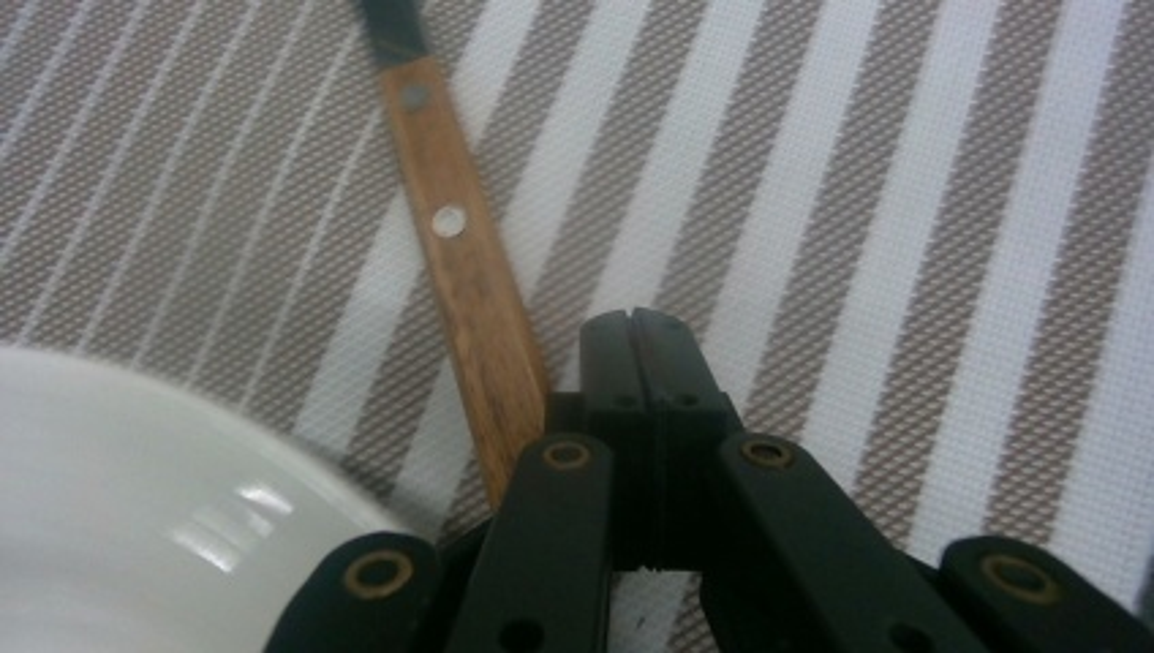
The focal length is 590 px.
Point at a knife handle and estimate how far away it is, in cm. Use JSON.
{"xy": [455, 257], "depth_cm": 10.7}
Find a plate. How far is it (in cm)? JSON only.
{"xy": [123, 461], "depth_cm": 8.2}
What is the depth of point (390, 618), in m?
0.05
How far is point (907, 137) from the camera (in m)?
0.12
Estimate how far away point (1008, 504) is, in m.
0.10
